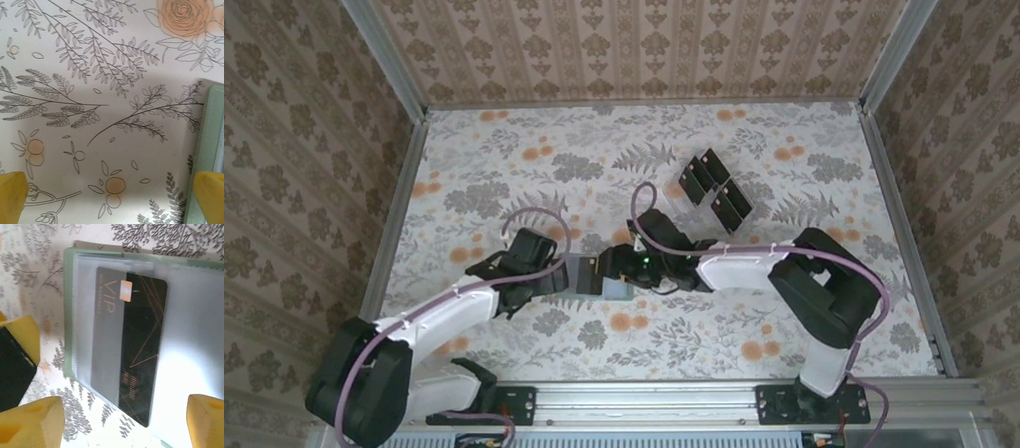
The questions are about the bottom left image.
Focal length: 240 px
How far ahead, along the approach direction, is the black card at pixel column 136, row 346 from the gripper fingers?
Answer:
4.2 centimetres.
